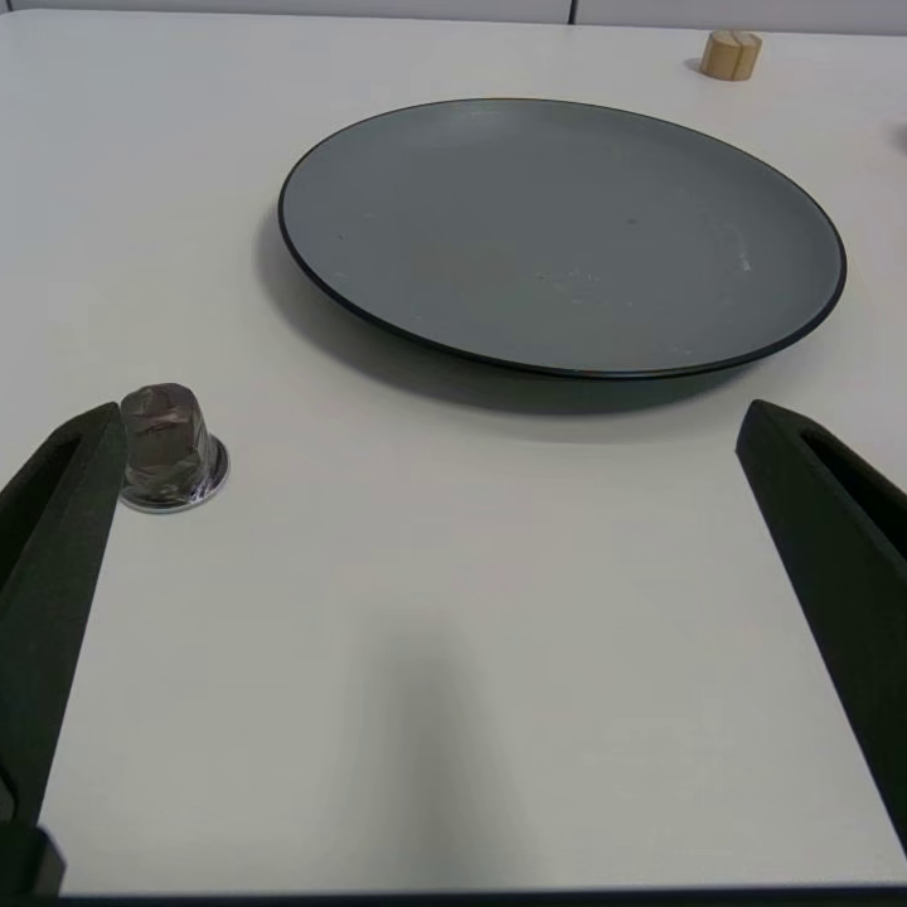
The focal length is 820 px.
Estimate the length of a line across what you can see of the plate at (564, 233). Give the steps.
Physical size ≈ 21.8 cm
Edges: (278, 198), (844, 279)
Apparent size = √((844 − 278)² + (279 − 198)²) = 572 px
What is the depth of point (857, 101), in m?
0.489
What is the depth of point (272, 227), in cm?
36.4
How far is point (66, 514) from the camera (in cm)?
9.7
